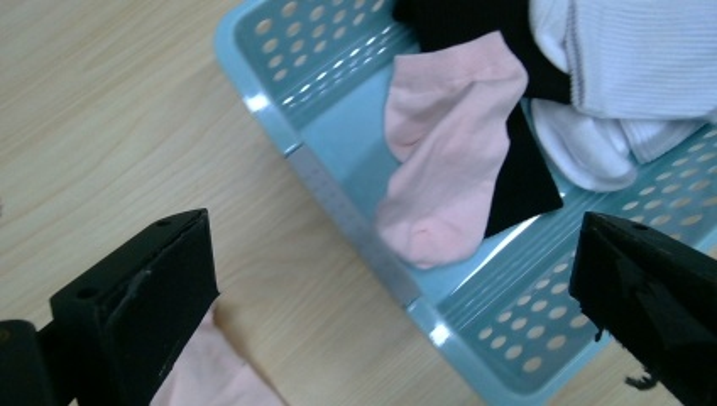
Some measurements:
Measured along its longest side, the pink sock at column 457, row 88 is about 5.4 inches.
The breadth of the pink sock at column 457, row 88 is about 2.8 inches.
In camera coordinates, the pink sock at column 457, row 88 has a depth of 8.6 inches.
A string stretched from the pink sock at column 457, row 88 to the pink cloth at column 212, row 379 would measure 9.0 inches.
